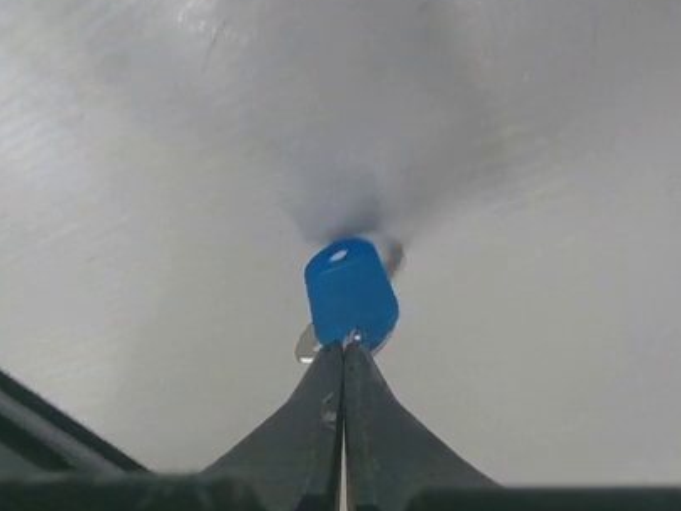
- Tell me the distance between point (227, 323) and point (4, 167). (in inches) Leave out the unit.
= 3.3
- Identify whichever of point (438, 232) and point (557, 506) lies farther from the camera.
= point (438, 232)
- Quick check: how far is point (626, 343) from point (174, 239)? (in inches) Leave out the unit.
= 6.3
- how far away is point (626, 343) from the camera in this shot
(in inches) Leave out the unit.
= 9.1
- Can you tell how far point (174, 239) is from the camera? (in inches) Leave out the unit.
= 7.9
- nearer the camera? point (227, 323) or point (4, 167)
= point (4, 167)
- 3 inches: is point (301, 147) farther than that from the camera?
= yep
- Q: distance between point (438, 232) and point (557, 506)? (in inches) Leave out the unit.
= 6.6
